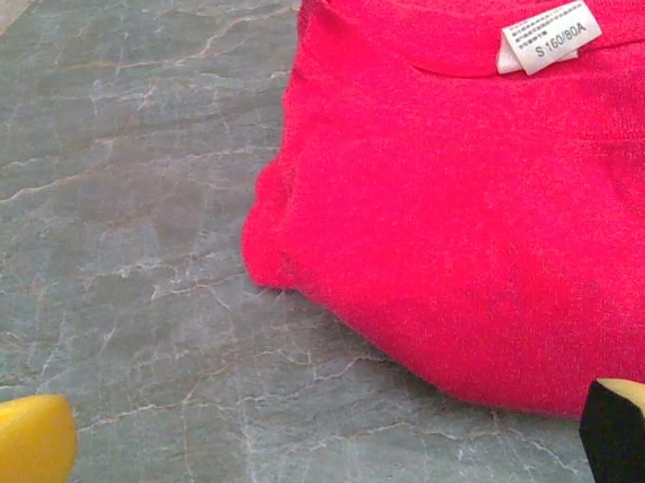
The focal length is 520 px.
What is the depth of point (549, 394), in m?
0.137
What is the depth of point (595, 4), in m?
0.164
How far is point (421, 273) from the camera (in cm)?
14.2
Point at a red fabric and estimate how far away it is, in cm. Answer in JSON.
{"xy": [532, 236], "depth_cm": 14.0}
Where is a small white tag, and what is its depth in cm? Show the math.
Location: (550, 37)
Edges: (536, 16), (553, 61)
Size in the image = sqrt((553 - 536)^2 + (61 - 16)^2) = 48 px
Real size: about 1.6 cm
Distance = focal length * real size / size in the image = 520 * 1.6 / 48 = 17.3 cm
